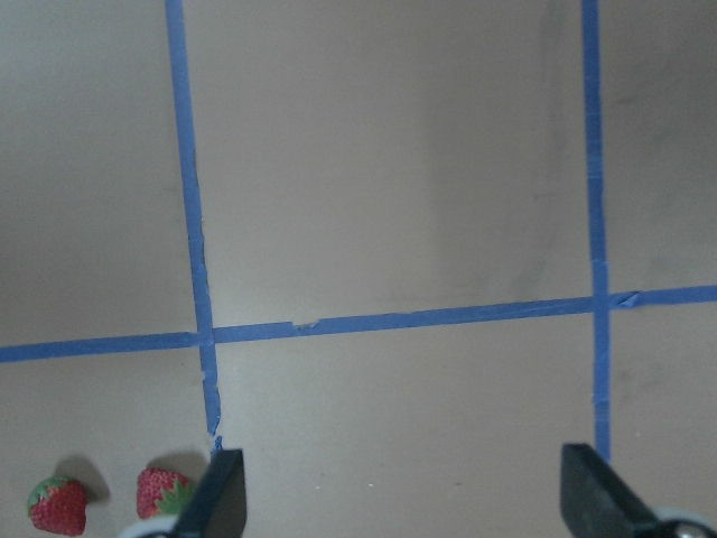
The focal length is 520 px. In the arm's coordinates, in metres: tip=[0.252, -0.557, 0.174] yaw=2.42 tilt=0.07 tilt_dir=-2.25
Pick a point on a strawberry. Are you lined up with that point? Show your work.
Strawberry: pixel (58, 499)
Where the gripper would land: (383, 355)
Gap right in the image ≈ -0.196 m
Gap up in the image ≈ -0.077 m
Image right, in the arm's axes = (cos(yaw), sin(yaw)) = (cos(2.42), sin(2.42)) = (-0.751, 0.661)
Image up, in the arm's axes = (-sin(yaw), cos(yaw)) = (-0.661, -0.751)
Move = gap right × image right + gap up × image up = -0.196 × (-0.751, 0.661) + (-0.077) × (-0.661, -0.751) = (0.198, -0.072) m
Target = tip + move = (0.252, -0.557) + (0.198, -0.072) = (0.450, -0.629) m
Length of the move = √(0.198² + (-0.072)²) = 0.211 m
Lined up (within 0.02 m)? 0.211 ≥ 0.02, so no
